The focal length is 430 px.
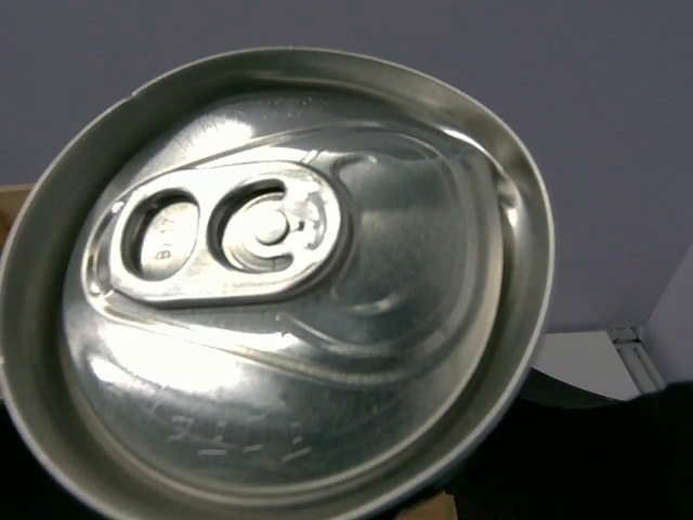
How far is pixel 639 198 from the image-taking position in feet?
1.939

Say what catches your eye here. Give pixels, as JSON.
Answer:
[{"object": "silver can", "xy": [271, 293]}]

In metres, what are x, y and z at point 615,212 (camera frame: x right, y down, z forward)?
(0.374, -0.064, 0.607)

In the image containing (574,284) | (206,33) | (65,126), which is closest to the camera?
(206,33)

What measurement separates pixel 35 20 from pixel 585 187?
2.199 ft

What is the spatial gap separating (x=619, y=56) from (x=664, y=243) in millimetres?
328

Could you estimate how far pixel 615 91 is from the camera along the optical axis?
48.9 centimetres

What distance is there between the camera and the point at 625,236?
0.638 m

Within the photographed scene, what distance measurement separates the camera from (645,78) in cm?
47.8

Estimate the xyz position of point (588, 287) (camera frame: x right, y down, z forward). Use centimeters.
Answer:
(39.2, 5.0, 71.1)

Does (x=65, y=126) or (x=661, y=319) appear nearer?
(x=65, y=126)

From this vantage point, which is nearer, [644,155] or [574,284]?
[644,155]

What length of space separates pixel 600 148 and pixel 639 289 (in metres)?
0.314

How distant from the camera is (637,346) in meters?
0.764

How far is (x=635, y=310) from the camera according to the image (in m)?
0.753

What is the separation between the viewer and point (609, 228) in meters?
0.626

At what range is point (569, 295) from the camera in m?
0.723

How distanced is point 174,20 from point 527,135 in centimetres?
41.8
